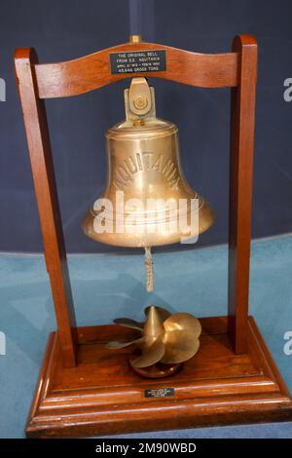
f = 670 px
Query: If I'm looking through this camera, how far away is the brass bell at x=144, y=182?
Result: That's 168.5 centimetres.
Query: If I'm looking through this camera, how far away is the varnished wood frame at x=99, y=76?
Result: That's 161.4 centimetres.
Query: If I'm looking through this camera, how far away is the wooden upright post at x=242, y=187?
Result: That's 172.5 centimetres.
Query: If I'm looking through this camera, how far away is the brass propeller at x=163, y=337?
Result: That's 190.0 centimetres.
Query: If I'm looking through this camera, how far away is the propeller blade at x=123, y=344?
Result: That's 183.4 centimetres.
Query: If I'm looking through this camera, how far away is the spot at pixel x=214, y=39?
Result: That's 241.6 centimetres.
